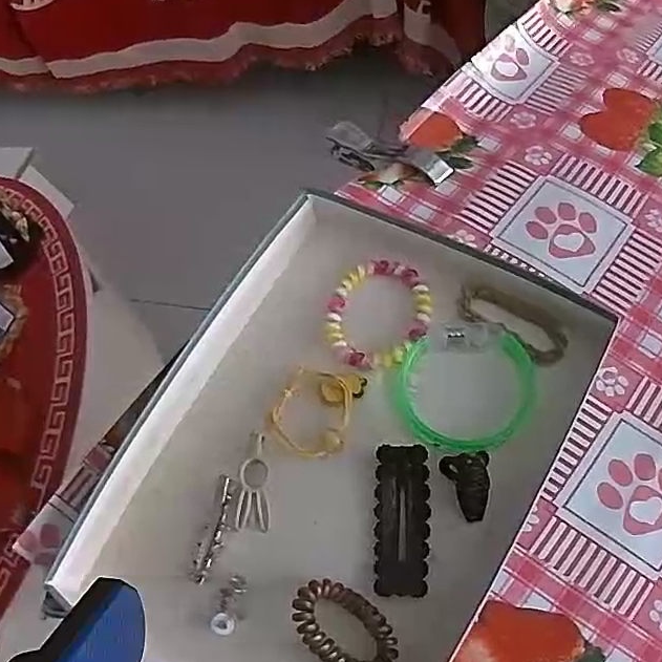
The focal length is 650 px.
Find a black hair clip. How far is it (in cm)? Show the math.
Position in the image: (404, 469)
Edges: (401, 596), (403, 446)
Apparent span = √((403 - 401)² + (596 - 446)²) = 150 px
Actual span ≈ 8.0 cm
Depth = focal length · actual span / apparent span = 650 · 8.0 / 150 = 34.7 cm
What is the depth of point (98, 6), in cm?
100.4
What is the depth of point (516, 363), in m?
0.366
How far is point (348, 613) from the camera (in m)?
0.324
